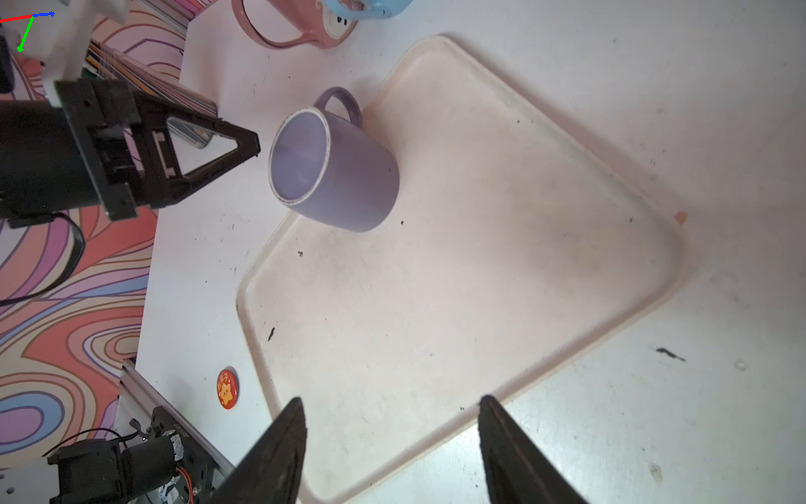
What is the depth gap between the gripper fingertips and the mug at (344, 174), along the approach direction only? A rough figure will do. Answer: 153 millimetres
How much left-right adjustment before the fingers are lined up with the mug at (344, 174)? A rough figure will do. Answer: left: 29 millimetres
